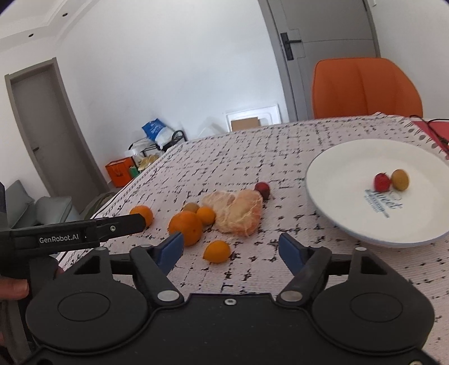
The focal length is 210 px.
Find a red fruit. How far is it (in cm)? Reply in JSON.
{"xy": [382, 183], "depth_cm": 20.5}
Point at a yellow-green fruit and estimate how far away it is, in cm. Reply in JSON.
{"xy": [400, 178], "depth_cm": 19.3}
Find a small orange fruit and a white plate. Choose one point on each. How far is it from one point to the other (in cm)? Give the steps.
Small orange fruit: pixel (186, 222), depth ~ 23.3 cm
White plate: pixel (396, 208), depth ~ 18.3 cm
Gap in the image plane ~ 24.0 cm
Depth gap = 23.3 - 18.3 = 5.0 cm
Straight-line distance = sqrt(gap in the image plane**2 + depth gap**2) = sqrt(24.0**2 + 5.0**2) = 24.5 cm
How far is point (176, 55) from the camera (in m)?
1.565
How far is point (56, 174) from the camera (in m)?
1.830
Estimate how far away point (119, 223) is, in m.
0.167
